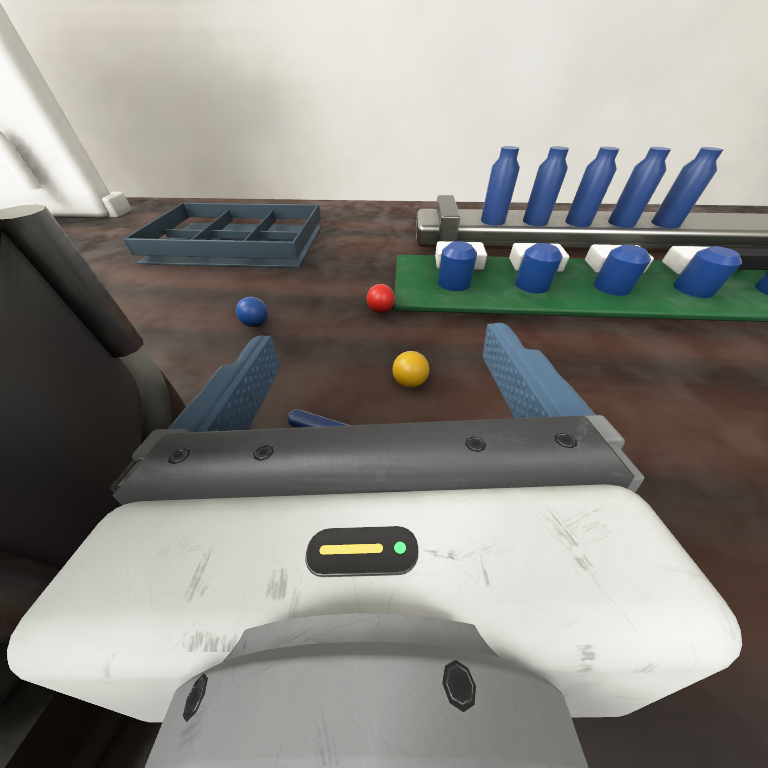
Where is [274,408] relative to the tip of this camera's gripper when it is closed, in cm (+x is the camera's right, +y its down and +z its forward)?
(-7.8, 3.8, 6.1)

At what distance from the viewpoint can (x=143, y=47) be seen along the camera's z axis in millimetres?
658

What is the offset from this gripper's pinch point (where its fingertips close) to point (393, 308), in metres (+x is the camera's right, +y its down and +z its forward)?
(0.012, -0.058, 0.152)

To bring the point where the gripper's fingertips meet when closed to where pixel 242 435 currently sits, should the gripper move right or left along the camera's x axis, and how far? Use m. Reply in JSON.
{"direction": "left", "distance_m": 0.034}

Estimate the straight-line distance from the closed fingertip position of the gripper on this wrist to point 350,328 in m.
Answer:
0.14

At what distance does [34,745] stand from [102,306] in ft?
0.45

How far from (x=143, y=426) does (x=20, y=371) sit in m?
0.06

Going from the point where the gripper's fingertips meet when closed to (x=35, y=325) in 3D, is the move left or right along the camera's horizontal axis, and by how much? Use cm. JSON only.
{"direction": "left", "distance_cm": 10.8}

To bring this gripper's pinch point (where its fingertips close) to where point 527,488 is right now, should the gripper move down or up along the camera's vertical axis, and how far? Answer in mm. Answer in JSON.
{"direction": "down", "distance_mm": 41}

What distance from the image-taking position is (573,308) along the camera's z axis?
0.30 meters

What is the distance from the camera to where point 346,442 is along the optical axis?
74 mm

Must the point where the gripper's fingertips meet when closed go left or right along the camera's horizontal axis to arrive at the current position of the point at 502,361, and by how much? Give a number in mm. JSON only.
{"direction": "right", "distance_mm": 55}

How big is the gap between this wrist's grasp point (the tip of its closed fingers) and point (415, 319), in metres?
0.15

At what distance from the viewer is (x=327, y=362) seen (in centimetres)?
25.8

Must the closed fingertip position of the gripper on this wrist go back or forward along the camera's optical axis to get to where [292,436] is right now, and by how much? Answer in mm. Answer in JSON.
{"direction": "back", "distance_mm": 86}

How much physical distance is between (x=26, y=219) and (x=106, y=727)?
0.18 m

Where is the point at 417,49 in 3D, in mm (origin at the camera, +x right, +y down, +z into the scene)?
(70, -700, 635)

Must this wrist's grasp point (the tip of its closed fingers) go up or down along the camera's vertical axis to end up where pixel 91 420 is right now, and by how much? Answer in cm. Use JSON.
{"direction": "down", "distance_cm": 3.3}

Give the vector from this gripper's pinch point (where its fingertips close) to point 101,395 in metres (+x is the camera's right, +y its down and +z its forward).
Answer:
(-0.107, 0.025, -0.045)

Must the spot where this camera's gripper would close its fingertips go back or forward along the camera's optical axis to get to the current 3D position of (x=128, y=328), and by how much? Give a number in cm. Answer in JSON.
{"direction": "back", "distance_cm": 2.2}
